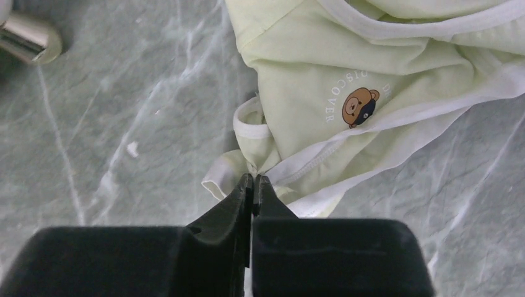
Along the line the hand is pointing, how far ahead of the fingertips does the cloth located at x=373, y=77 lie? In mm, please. 31
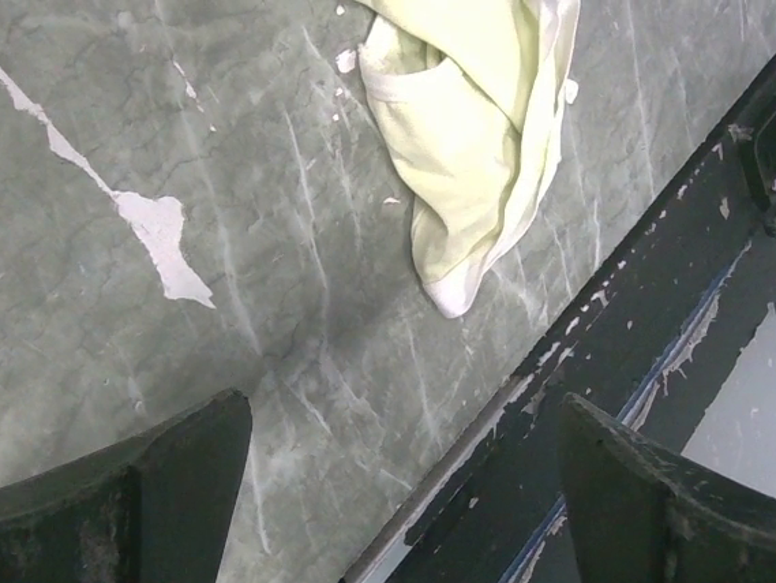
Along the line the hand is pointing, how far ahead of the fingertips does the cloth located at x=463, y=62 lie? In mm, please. 113
